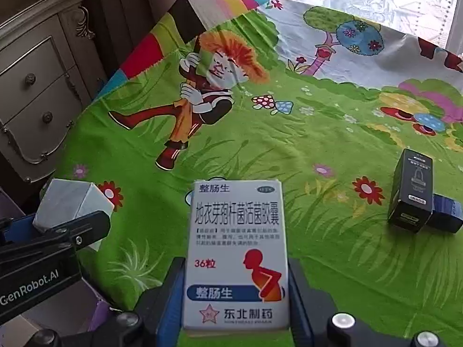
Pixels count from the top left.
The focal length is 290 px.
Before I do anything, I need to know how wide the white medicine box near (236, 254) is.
approximately 3.9 centimetres
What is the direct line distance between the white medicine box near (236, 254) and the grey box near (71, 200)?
approximately 12.8 centimetres
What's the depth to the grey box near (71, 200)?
approximately 17.2 centimetres
